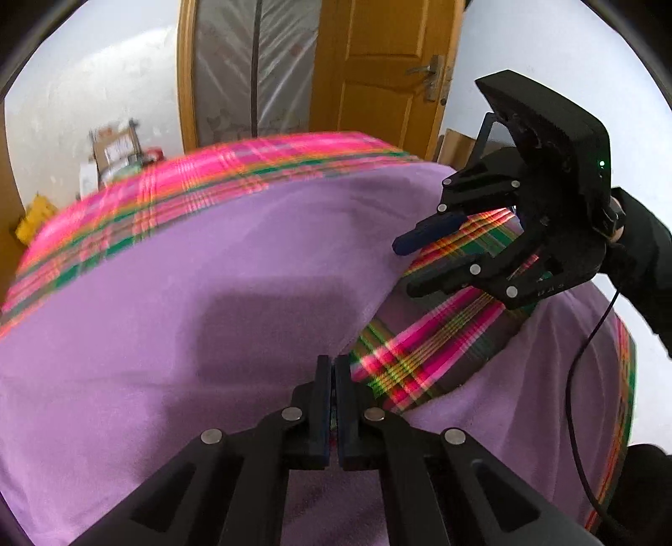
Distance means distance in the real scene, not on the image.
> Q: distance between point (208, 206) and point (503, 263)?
28cm
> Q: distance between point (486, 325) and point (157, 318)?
24cm
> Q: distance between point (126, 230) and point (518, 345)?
38cm
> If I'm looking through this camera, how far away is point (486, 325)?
18cm
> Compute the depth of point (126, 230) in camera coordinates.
21cm
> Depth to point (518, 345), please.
14cm
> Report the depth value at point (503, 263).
13cm
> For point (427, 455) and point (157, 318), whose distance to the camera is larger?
Point (157, 318)
